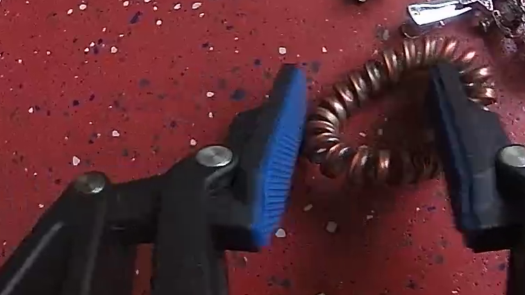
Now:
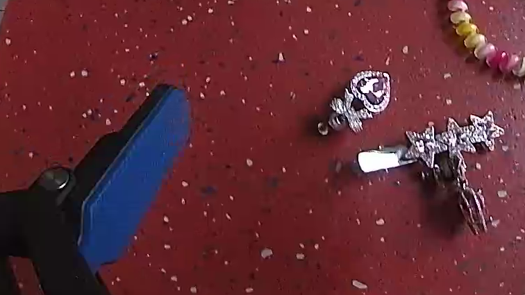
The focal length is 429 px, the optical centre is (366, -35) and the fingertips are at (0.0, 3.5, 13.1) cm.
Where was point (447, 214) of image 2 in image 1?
[519, 65]
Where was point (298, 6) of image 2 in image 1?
out of view
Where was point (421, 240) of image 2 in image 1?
[498, 101]
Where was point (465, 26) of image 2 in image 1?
out of view
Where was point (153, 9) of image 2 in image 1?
out of view
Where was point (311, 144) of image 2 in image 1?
[349, 16]
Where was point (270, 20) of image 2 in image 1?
out of view
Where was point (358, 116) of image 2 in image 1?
out of view
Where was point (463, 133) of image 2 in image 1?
out of view
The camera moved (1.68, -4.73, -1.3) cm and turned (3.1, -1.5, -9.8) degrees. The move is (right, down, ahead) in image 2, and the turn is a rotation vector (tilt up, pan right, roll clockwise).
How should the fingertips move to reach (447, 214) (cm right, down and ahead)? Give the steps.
In image 1: (519, 65)
Lens distortion: too large to triangulate
Depth ≈ 14.5 cm
Right of the camera ≈ 3.2 cm
Down from the camera ≈ 9.7 cm
From the fingertips = (right, down, depth) − fingertips = (3.2, 9.7, 14.5) − (0.0, 3.5, 13.1) = (3.2, 6.2, 1.4) cm
Between the fingers? no
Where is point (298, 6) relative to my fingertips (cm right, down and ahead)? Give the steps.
In image 1: out of view, so can't triangulate
Depth ≈ 20.2 cm
Right of the camera = (x − centre x) × depth / focal length = (298 − 366) × 20.2 / 429 = -3.2 cm
Down from the camera = (y − centre y) × depth / focal length = (6 − (-35)) × 20.2 / 429 = 1.9 cm
From the fingertips = (right, down, depth) − fingertips = (-3.2, 1.9, 20.2) − (0.0, 3.5, 13.1) = (-3.2, -1.6, 7.1) cm
Between the fingers? no
